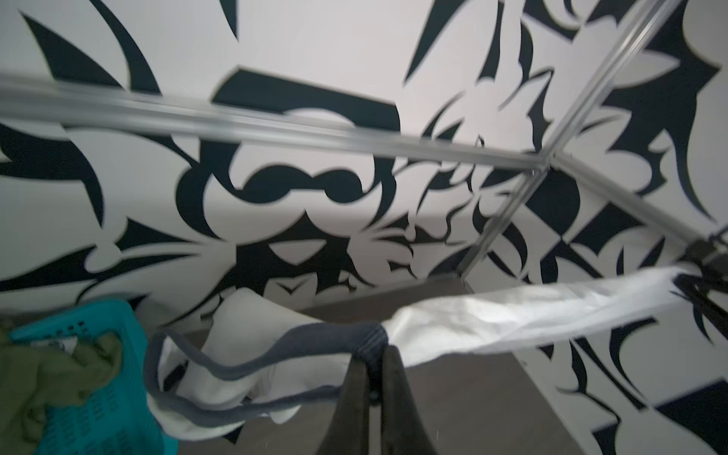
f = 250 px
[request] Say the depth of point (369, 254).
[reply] 64.0 cm
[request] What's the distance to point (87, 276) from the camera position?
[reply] 38.6 cm
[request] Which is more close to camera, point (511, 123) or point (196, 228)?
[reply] point (196, 228)
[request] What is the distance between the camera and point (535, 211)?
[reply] 70.1 cm
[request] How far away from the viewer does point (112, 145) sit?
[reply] 30.3 cm
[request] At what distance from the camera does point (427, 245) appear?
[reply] 72.6 cm
